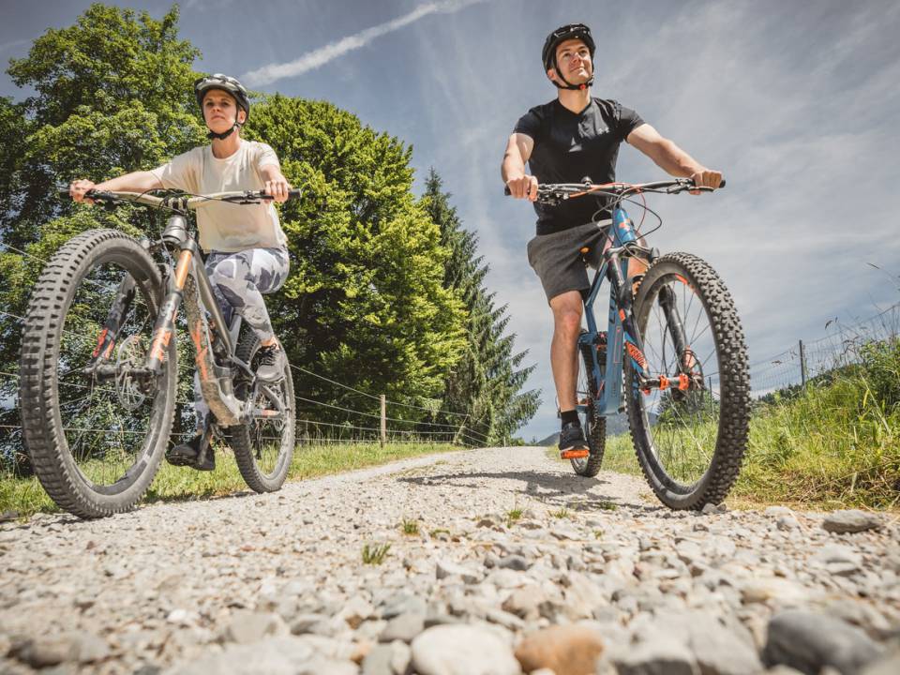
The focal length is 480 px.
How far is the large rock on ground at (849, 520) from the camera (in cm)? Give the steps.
Edges: (822, 523), (882, 520)
Physical size: about 19.9 cm
Size in the image = sqrt((882 - 822)^2 + (523 - 520)^2) = 60 px
Depth = focal length * physical size / size in the image = 480 * 19.9 / 60 = 159.2 cm
